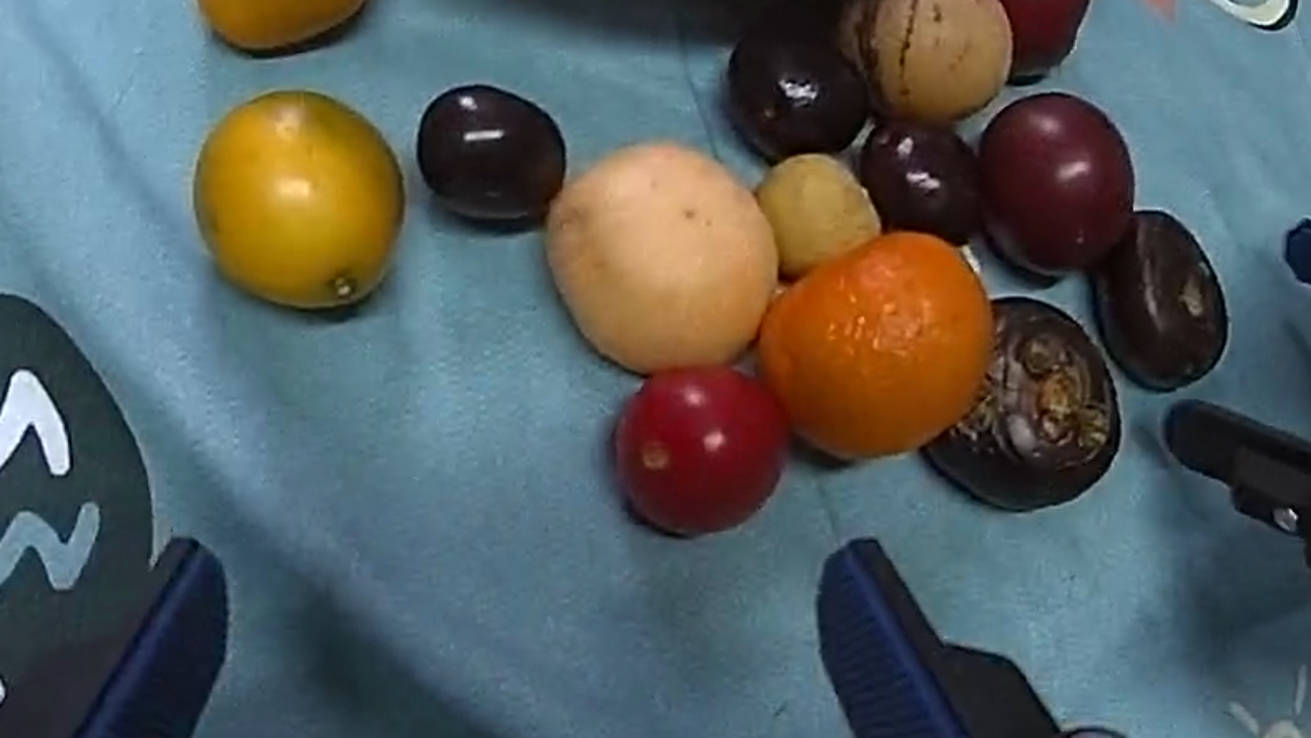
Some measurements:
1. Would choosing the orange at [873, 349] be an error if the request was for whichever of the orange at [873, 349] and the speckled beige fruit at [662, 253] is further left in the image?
yes
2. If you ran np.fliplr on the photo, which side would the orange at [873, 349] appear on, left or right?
left
